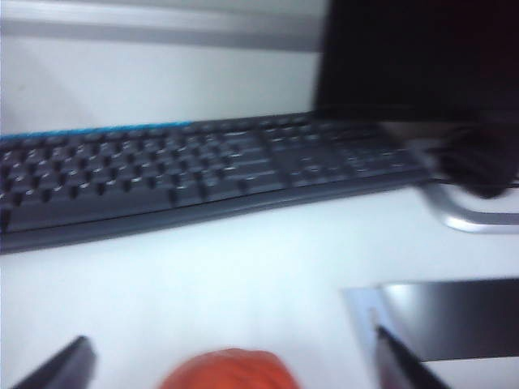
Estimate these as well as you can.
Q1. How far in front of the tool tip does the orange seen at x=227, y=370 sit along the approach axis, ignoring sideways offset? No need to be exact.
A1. Approx. 3 cm

